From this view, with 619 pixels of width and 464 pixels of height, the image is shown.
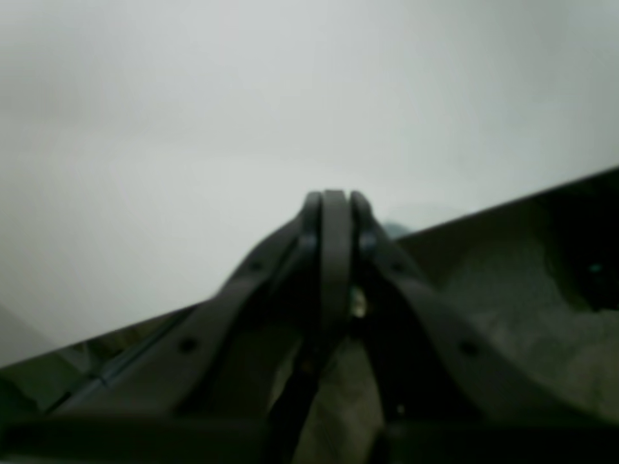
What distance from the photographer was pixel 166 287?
19.0 cm

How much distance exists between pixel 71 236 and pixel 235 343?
180mm

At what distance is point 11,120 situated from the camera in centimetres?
18.9

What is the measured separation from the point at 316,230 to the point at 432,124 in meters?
0.056

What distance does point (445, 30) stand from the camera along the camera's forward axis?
107mm

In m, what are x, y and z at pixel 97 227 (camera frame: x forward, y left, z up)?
(0.194, 0.114, 0.003)

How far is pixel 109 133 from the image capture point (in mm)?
167

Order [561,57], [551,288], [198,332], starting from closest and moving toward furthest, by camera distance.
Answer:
[198,332]
[561,57]
[551,288]

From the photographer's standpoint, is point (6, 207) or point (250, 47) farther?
point (6, 207)

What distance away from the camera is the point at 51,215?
20.4 cm

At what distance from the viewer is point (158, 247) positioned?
18.1 cm

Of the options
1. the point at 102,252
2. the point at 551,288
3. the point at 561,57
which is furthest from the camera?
the point at 551,288

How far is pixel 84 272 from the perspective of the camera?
21.2cm

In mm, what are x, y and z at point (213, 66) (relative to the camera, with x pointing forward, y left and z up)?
(137, 36, 64)

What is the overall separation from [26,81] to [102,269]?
101 mm

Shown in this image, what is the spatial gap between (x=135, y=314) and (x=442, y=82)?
197 mm

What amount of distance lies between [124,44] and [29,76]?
0.206 feet

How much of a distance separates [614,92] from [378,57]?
70mm

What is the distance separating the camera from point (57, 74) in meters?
0.166

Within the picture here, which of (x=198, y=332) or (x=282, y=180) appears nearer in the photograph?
(x=198, y=332)

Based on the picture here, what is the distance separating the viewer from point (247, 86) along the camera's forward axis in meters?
0.135

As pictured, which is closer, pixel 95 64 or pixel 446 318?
pixel 446 318

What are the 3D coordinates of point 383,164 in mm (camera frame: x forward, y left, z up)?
(126, -27, 24)
